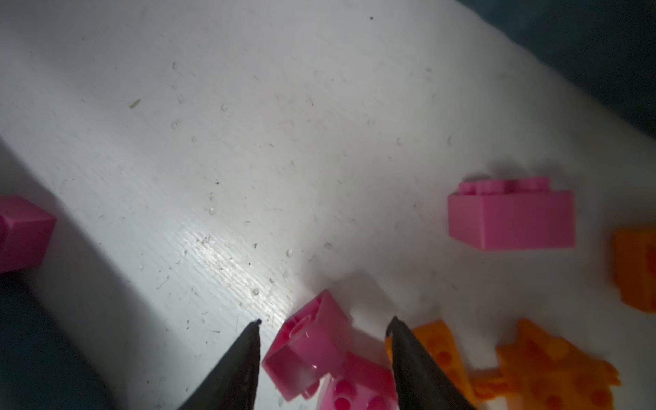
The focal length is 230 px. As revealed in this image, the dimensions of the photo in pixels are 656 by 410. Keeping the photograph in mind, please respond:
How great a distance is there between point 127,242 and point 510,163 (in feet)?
0.70

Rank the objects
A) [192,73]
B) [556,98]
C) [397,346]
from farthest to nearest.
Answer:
[192,73], [556,98], [397,346]

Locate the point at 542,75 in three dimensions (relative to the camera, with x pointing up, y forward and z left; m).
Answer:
(0.055, 0.108, -0.101)

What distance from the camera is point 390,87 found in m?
0.12

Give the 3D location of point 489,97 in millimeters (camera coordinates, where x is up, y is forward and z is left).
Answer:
(46, 111, -78)

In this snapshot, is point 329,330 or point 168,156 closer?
point 329,330

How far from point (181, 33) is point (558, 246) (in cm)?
20.1

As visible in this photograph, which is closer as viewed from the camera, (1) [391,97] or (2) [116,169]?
(1) [391,97]

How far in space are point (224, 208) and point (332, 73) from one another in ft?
0.30

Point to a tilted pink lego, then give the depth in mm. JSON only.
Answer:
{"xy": [305, 347], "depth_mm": 95}

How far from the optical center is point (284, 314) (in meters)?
0.13

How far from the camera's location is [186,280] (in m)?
0.14

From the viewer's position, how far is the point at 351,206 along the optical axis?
0.398 feet

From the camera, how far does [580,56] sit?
0.292 feet

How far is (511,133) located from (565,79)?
0.03 metres

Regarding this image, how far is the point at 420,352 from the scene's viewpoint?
0.07m

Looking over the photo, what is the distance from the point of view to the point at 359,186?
0.395 ft

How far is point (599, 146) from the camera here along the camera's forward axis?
0.11 m
